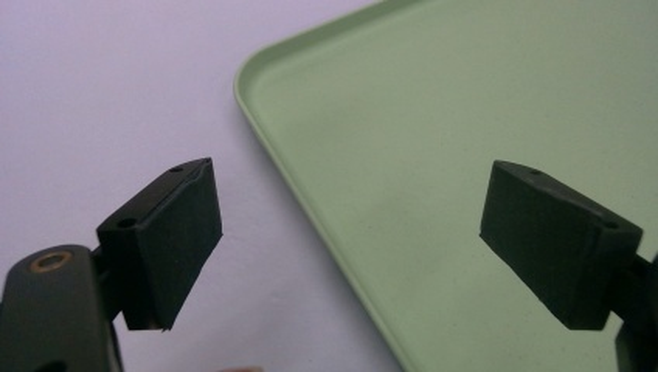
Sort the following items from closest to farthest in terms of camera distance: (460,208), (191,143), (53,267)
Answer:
(53,267), (460,208), (191,143)

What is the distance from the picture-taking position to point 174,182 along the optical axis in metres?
0.088

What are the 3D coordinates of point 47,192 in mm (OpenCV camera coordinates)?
(-152, 4, 180)

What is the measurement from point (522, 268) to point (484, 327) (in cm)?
7.1

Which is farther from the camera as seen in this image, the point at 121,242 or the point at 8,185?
the point at 8,185

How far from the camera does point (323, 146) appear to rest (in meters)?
0.189

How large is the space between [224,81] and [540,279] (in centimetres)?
20.1

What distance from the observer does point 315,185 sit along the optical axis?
0.178 m

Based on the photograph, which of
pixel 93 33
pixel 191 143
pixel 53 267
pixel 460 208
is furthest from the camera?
pixel 93 33

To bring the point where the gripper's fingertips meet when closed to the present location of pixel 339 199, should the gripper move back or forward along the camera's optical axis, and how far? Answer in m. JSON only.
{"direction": "forward", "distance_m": 0.063}

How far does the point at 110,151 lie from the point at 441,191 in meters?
0.186

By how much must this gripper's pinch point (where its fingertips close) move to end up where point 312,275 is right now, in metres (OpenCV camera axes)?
(-0.018, 0.040, 0.048)

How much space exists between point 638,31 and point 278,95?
0.252 metres

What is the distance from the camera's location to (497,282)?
0.154 meters

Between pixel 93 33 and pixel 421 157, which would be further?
pixel 93 33

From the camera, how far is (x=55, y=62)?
22.3 centimetres

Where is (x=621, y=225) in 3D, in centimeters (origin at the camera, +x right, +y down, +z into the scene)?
(5.9, 0.8, 6.8)

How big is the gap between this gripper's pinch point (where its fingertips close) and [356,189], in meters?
0.065

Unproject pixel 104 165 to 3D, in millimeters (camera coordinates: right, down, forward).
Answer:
(-126, -12, 187)

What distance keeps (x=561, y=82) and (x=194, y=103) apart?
0.755 feet

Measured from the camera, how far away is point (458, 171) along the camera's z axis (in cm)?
18.2

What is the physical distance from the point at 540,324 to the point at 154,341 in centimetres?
16.9

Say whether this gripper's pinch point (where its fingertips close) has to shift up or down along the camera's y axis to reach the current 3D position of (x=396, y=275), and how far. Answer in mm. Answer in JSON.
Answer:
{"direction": "down", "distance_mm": 39}

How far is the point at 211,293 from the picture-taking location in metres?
0.156

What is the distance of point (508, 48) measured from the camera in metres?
0.225

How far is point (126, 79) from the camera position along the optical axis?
0.217 m

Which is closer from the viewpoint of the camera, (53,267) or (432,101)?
(53,267)
